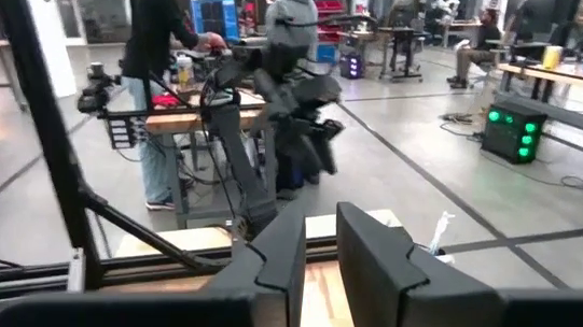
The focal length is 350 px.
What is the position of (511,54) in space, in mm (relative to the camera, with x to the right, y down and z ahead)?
(2285, -1137, 3599)

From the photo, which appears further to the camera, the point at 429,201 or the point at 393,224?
the point at 429,201

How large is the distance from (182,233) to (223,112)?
36.1 cm

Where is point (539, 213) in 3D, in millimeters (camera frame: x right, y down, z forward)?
(1783, 360, 2511)

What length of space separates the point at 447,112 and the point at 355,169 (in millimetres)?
2280

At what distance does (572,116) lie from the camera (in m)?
2.885

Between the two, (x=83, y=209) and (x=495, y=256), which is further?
(x=495, y=256)

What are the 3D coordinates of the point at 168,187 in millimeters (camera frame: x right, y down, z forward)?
(-814, 160, 2321)

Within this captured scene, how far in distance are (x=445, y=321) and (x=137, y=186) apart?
306.0 centimetres

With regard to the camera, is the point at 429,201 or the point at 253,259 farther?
the point at 429,201

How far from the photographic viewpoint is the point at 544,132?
3.261 m

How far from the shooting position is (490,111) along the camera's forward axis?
136.04 inches

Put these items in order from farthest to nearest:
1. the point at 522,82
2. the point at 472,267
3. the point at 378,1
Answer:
the point at 378,1 > the point at 522,82 > the point at 472,267

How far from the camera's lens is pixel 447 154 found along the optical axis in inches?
136.95

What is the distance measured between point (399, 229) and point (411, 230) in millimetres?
1551

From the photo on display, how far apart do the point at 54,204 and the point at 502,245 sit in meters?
3.119

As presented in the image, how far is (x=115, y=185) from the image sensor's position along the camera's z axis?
9.377ft

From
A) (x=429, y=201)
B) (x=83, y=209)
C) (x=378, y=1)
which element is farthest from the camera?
(x=378, y=1)

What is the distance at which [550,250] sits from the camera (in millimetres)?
2142

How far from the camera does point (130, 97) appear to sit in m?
1.978

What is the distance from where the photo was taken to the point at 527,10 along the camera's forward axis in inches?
144.62

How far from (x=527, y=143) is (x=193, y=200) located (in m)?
2.952

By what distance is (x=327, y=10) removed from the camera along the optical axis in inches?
219.03
